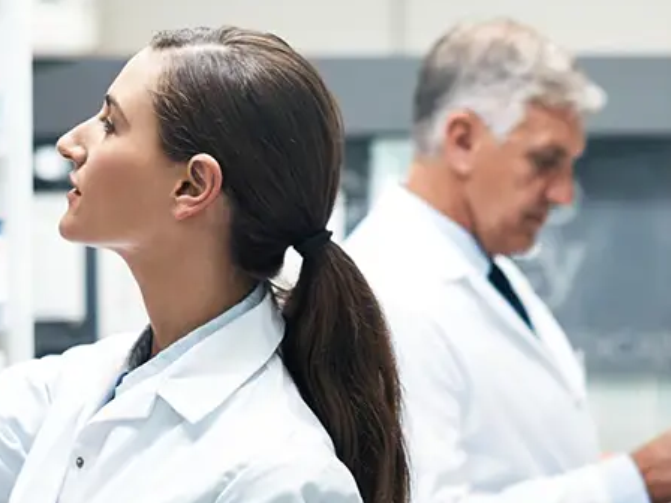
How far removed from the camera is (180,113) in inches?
86.5

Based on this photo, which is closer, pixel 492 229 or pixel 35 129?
pixel 492 229

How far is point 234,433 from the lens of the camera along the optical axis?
2093 mm

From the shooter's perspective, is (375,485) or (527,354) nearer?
(375,485)

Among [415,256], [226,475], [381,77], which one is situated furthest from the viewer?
[381,77]

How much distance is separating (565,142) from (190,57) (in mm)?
1250

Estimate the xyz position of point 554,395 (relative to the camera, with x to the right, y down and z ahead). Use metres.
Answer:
(0.41, 0.27, 3.25)

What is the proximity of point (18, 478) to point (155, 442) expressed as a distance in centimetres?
27

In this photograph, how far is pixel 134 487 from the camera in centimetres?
211

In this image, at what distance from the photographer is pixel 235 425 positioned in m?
2.10

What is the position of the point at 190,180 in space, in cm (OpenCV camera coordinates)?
(-18, -9, 220)

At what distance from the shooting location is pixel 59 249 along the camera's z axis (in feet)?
16.1

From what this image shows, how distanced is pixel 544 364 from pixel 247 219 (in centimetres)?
118

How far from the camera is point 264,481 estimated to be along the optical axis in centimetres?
200

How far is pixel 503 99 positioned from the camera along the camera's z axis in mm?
3229

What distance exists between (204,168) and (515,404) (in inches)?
45.9

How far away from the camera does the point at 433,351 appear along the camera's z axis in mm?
3032

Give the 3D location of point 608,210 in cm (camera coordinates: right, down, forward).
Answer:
(77, -12, 496)

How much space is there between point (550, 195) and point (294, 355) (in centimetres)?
120

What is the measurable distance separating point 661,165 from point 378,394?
9.39ft

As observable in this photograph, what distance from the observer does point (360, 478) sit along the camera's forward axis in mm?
2232

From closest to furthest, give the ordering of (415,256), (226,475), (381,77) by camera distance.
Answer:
(226,475), (415,256), (381,77)
